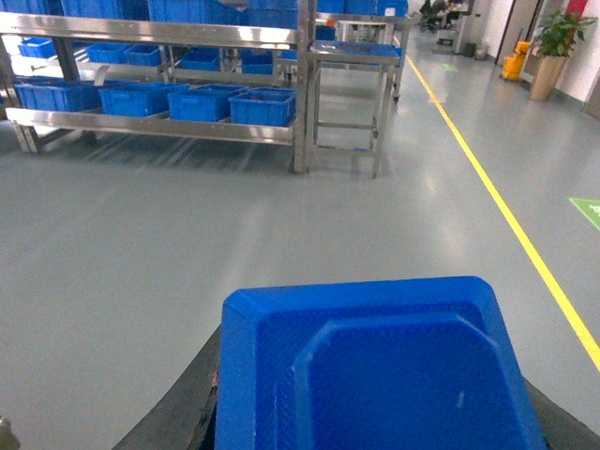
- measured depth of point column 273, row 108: 226 centimetres
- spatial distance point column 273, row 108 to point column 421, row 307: 233 centimetres
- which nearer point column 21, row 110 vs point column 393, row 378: Point column 393, row 378
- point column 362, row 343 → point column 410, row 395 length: 1 centimetre
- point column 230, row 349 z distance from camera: 7 centimetres
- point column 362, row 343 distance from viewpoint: 6 centimetres
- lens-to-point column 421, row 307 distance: 7 centimetres
